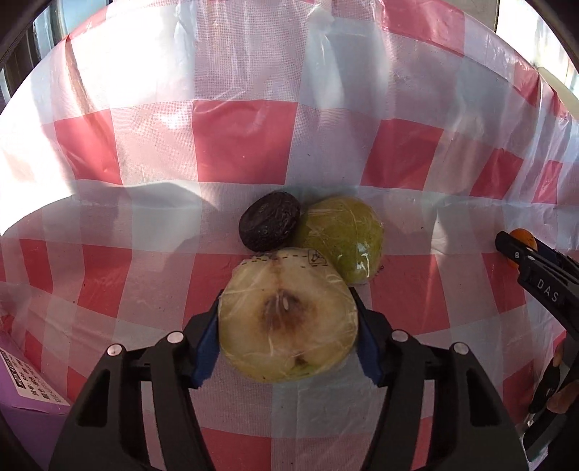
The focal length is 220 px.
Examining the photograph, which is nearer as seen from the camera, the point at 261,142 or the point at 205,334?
the point at 205,334

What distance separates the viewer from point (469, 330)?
0.352 ft

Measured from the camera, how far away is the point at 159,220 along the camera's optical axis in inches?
5.62

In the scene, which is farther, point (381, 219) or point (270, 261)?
point (381, 219)

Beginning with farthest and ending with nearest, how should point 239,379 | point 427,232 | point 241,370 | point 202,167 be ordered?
1. point 427,232
2. point 202,167
3. point 239,379
4. point 241,370

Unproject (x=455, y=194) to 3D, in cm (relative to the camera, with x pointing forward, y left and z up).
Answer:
(15.0, -14.4, 3.8)

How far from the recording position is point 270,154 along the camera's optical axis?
123 millimetres

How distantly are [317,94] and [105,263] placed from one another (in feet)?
0.630

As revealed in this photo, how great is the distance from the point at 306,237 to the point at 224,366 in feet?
0.286

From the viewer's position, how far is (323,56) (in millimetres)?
80

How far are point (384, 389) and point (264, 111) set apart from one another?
165 mm

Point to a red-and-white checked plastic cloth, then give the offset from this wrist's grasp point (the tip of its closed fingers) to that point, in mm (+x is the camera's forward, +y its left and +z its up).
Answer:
(246, 145), offset (-13, 24, 88)

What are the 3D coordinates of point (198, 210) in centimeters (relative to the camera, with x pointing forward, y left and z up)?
(14.8, 6.3, 2.0)

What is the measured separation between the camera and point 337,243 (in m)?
0.119

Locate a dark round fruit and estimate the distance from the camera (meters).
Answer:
[269,225], 0.123 meters

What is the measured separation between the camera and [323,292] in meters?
0.095

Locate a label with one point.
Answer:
(25,383)

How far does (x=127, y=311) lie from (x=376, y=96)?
0.208 meters

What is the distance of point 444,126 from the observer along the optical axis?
0.109 meters

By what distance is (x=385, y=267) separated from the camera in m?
0.136
